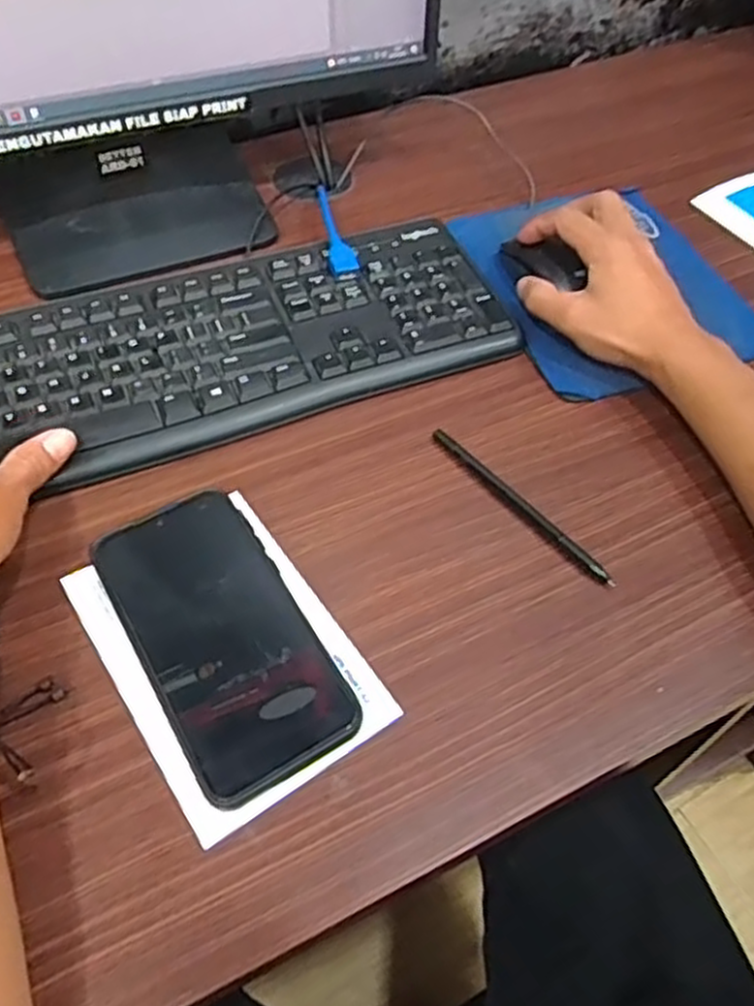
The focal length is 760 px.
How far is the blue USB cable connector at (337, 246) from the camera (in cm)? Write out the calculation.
Opposite edges: (323, 186), (346, 275)
Physical span across the view: about 6.8 cm
Span in pixels = sqrt((346 - 323)^2 + (275 - 186)^2) = 92 px
Distance from the camera = focal length * physical span / span in pixels = 760 * 6.8 / 92 = 56.2 cm
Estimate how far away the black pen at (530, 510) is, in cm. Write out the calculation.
Opposite edges: (433, 432), (612, 585)
Physical span across the view: about 13.6 cm
Span in pixels = sqrt((612 - 433)^2 + (585 - 432)^2) = 235 px
Distance from the camera = focal length * physical span / span in pixels = 760 * 13.6 / 235 = 44.0 cm
